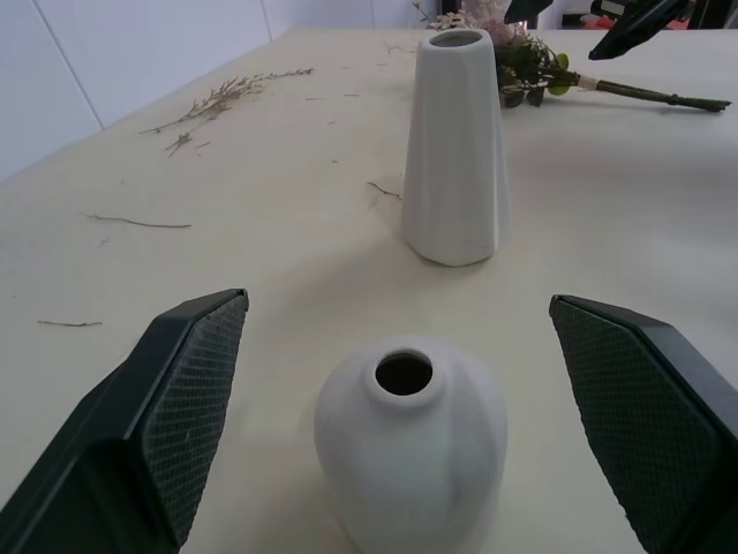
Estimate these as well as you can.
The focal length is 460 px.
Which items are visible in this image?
Two white vases, a bunch of flowers, dried twigs, a pale table and dark gripper parts are visible.
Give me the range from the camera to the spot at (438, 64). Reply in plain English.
Roughly 0.245 m from the viewpoint.
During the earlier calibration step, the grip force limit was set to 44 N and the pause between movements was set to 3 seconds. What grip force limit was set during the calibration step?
The grip force limit was set to 44 N.
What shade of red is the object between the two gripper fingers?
It is white, not red.
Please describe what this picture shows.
Two dark gripper fingers are positioned on either side of a rounded white vase on a pale table, with a taller white vase, scattered twigs and a bunch of flowers beyond it.
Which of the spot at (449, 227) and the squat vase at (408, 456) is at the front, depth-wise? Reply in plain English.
Closer: the squat vase at (408, 456)
